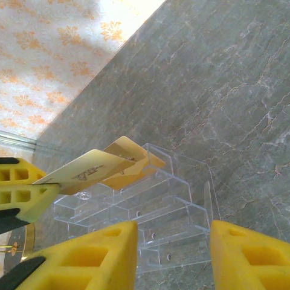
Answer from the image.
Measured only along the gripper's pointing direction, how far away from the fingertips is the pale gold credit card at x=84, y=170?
109 millimeters
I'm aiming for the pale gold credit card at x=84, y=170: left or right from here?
left
